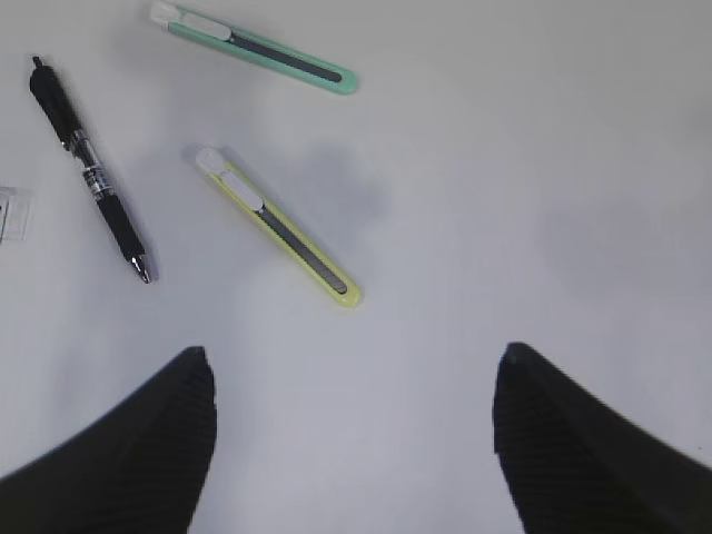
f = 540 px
| the pen at pixel x=46, y=86 alignment move from the gripper's centerline | 171 mm to the left; 26 mm up. |
| forward reach from the jaw tips to the pen at pixel x=46, y=86 | 229 mm. |
